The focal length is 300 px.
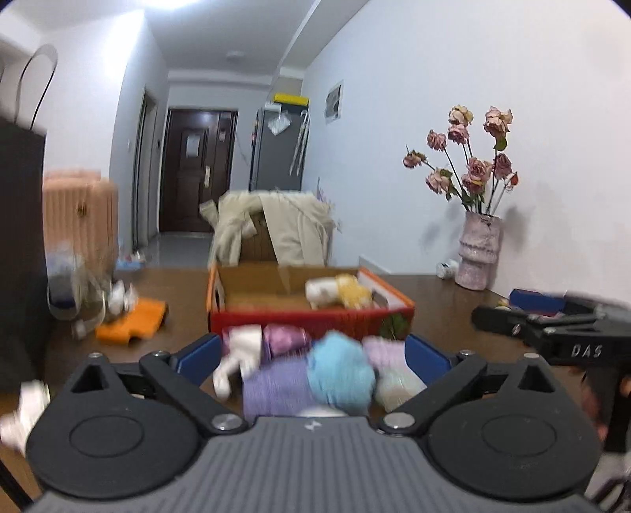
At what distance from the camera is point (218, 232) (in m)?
1.216

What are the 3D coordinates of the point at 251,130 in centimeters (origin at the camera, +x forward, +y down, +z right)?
(436.4, -215.2, -103.6)

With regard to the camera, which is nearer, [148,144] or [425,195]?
[425,195]

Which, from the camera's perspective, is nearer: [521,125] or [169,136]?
[521,125]

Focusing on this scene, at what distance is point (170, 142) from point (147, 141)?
2.348ft

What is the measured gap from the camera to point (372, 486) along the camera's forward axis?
1.55 inches

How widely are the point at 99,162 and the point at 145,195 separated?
154.7 centimetres

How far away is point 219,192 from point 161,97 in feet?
6.063

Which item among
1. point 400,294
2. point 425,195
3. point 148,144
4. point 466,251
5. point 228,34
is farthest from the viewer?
point 148,144

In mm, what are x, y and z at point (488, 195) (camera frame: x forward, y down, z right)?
(802, -217, 550)

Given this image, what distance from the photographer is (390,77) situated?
1.405m

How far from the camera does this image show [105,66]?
5.787ft

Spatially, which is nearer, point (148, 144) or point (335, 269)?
point (335, 269)

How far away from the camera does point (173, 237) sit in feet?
13.967

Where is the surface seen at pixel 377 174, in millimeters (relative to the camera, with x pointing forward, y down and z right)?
(1608, -509, 358)

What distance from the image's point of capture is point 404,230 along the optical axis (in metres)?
1.361

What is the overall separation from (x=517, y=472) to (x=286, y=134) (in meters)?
3.259

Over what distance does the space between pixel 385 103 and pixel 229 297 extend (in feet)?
4.771

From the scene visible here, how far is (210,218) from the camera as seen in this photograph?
1.236m

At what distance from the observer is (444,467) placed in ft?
0.135

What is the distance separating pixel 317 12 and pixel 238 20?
939 mm

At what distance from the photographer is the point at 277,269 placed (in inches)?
24.12

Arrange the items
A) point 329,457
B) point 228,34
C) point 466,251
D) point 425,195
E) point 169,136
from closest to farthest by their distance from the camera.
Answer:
point 329,457, point 466,251, point 425,195, point 228,34, point 169,136
